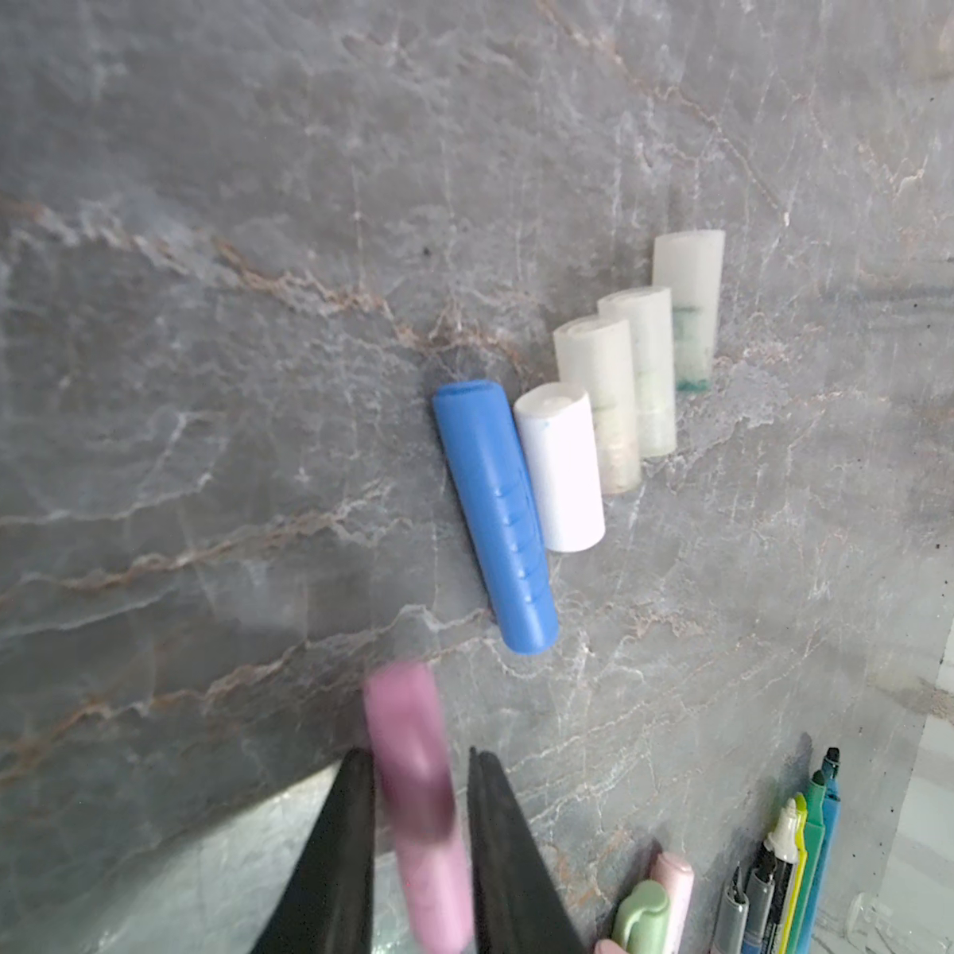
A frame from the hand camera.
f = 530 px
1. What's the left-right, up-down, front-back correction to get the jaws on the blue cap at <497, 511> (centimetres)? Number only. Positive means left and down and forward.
(-1.5, -3.6, 2.6)
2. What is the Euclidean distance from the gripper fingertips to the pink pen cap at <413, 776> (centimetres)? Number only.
0.2
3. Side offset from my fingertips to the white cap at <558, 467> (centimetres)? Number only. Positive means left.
-2.8
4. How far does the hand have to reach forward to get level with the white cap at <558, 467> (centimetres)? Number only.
3.5
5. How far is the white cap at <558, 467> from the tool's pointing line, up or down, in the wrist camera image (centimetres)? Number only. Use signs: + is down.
-4.0
